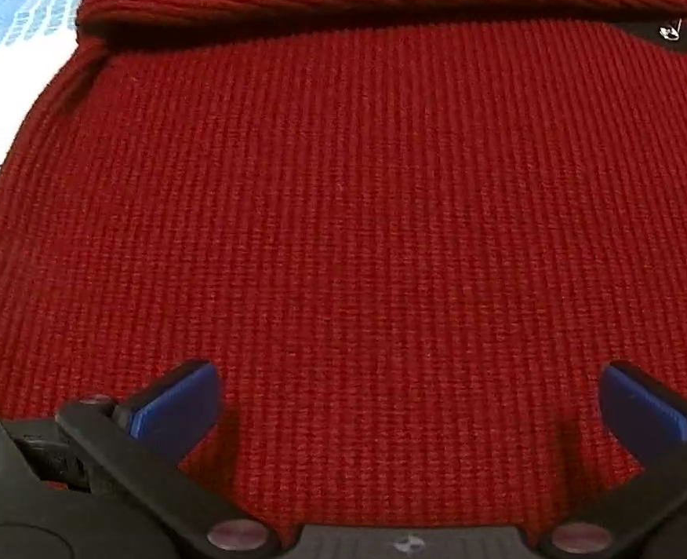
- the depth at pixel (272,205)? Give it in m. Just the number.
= 0.230
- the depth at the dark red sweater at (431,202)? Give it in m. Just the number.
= 0.229
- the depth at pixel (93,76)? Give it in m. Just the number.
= 0.262
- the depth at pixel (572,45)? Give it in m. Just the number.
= 0.264
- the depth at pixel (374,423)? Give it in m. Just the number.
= 0.194
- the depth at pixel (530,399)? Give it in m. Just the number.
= 0.195
